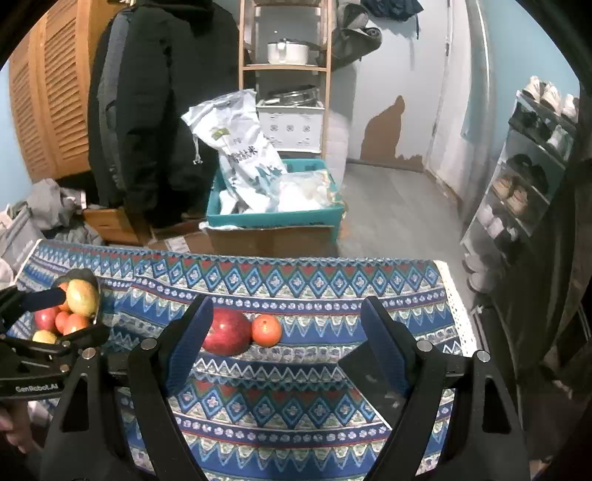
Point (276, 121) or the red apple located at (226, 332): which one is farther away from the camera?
point (276, 121)
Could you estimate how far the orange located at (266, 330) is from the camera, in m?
around 0.288 m
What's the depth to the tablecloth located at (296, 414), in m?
around 0.232 m
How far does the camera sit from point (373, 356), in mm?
around 282 mm
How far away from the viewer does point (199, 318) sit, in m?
around 0.094 m
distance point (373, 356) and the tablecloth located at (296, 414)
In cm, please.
around 13.7 cm
